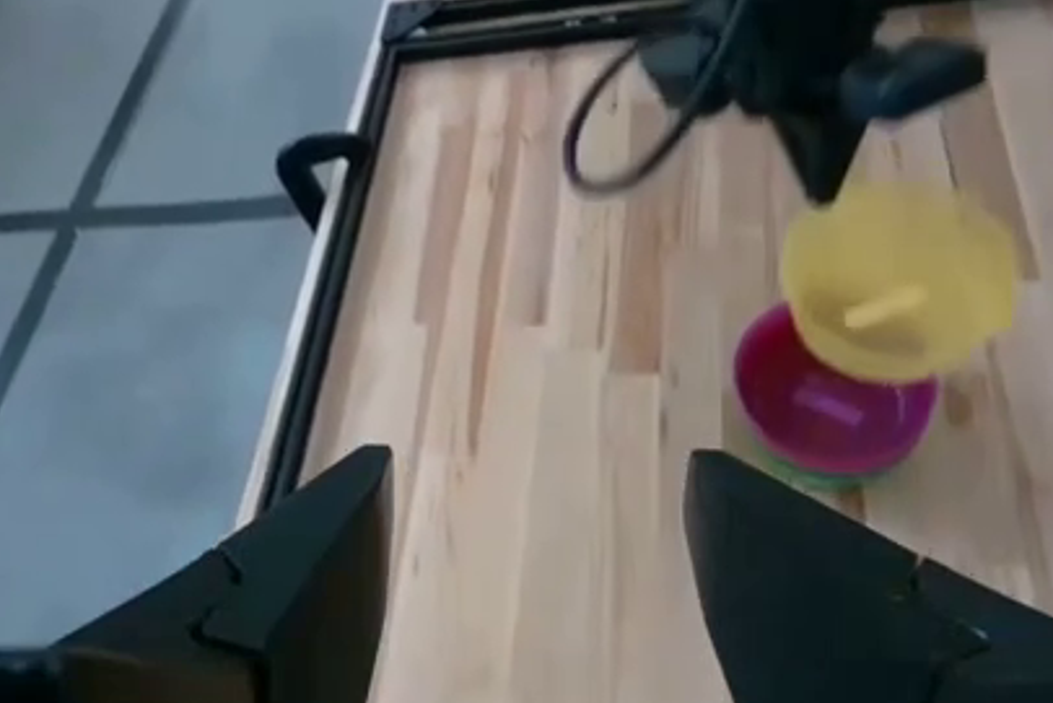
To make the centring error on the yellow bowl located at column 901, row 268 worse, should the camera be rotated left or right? left
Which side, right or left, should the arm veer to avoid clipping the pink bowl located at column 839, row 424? left
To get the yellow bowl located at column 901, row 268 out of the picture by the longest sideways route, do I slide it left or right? left
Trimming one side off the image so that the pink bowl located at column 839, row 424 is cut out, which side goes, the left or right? right
